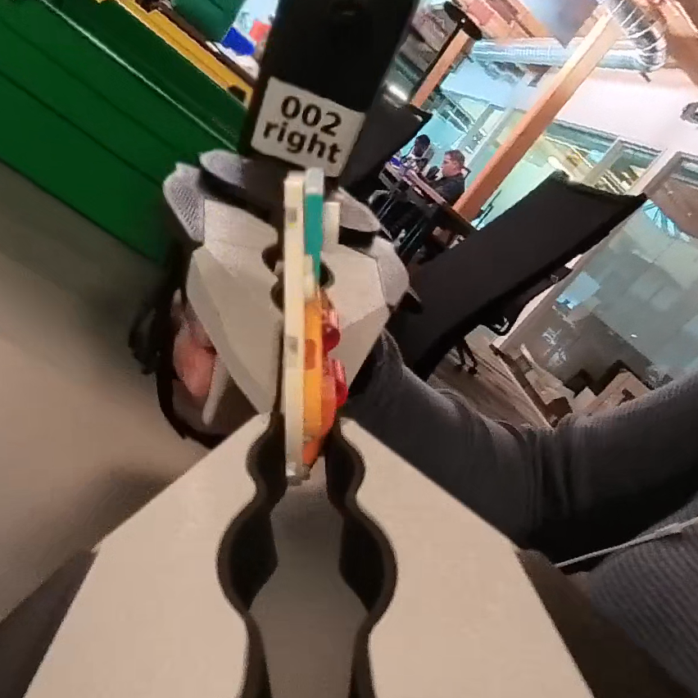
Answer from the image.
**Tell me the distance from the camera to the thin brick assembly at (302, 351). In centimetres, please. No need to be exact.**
13 cm

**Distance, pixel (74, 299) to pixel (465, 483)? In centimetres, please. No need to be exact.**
25 cm

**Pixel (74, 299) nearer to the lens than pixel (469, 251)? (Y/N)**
Y

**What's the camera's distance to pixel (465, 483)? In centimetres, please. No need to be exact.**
41 cm

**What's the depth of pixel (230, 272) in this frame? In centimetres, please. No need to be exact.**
19 cm

